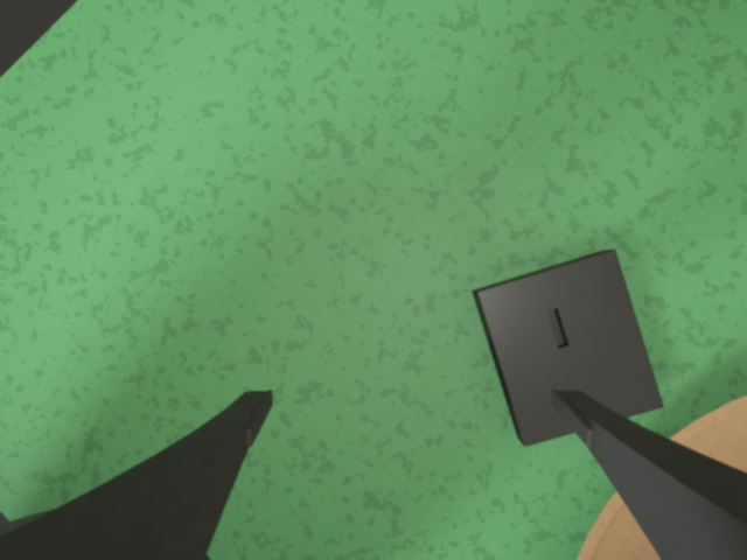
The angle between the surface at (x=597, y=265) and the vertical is 90°.
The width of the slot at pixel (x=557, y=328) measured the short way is 4 mm.
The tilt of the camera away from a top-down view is 3°.
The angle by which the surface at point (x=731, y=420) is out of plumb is 59°.
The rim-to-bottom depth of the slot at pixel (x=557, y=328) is 4 mm.
